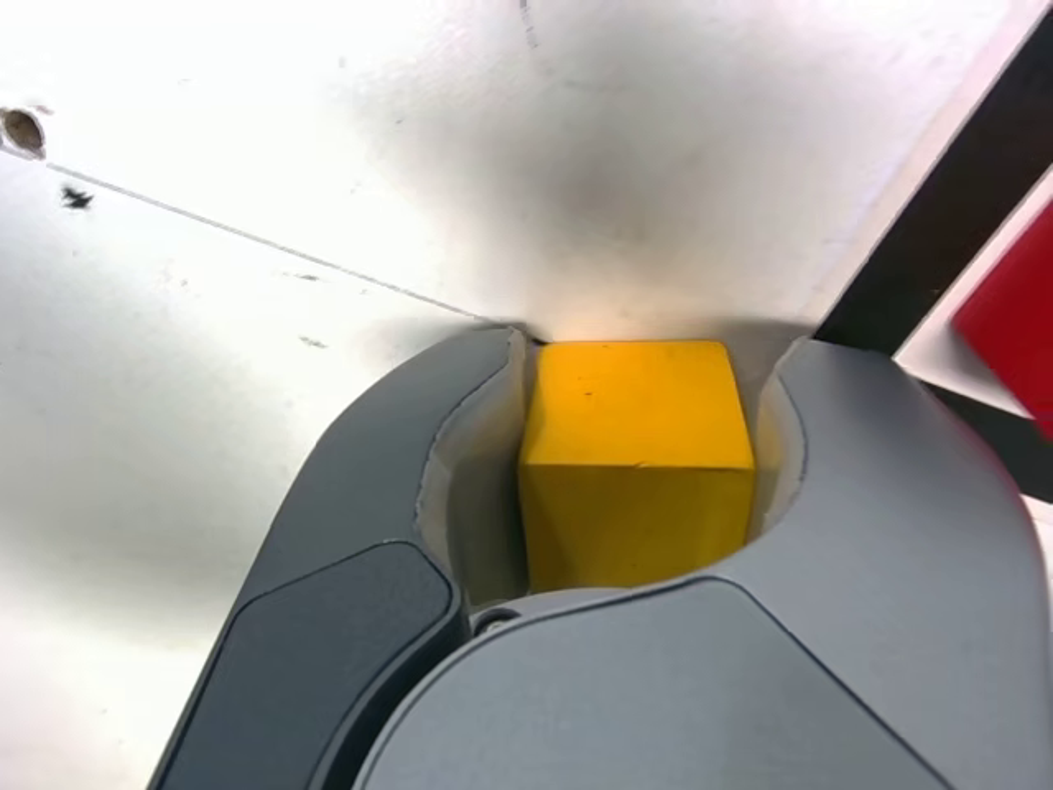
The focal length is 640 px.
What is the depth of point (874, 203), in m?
0.116
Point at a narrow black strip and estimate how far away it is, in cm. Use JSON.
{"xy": [999, 152], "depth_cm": 10.9}
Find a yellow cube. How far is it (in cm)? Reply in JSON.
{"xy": [634, 456], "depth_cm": 11.0}
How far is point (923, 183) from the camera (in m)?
0.113
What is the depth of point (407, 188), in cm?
12.4
